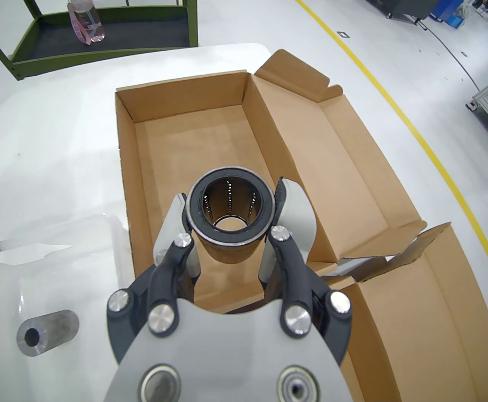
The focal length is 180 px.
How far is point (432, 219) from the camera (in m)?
1.03
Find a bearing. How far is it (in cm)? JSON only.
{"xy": [230, 244], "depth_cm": 9.5}
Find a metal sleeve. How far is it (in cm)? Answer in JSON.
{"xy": [47, 332], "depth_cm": 16.3}
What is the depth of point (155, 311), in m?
0.06
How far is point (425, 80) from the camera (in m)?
1.56
